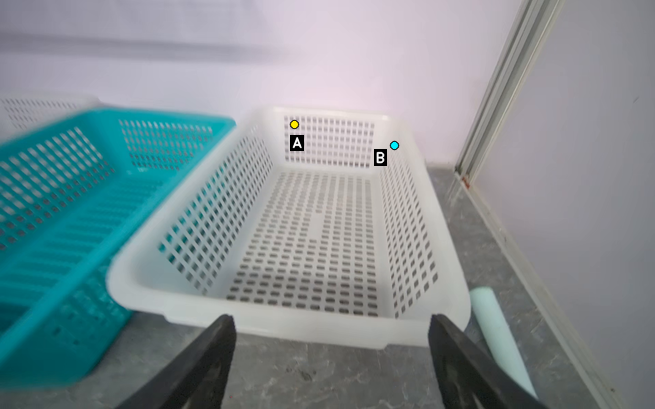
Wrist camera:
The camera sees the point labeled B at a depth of 38.0 centimetres.
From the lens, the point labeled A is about 41.7 centimetres away.
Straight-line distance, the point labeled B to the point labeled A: 18.0 centimetres.
